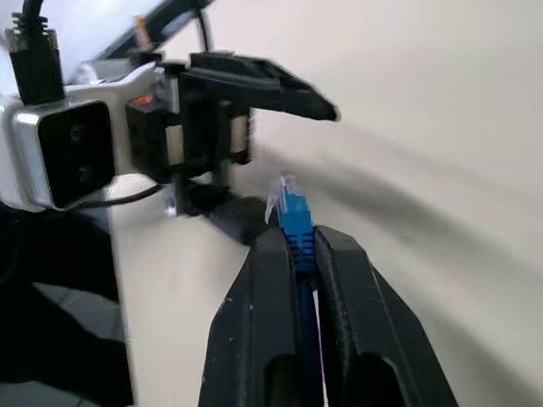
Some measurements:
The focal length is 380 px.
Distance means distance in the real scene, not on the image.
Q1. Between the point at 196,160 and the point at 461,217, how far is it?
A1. About 128 millimeters

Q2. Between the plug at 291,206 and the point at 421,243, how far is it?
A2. About 101 millimeters

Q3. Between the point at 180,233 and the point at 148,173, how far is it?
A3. About 97 millimeters

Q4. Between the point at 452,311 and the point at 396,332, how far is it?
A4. About 104 millimeters

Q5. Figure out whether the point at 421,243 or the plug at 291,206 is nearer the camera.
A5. The plug at 291,206

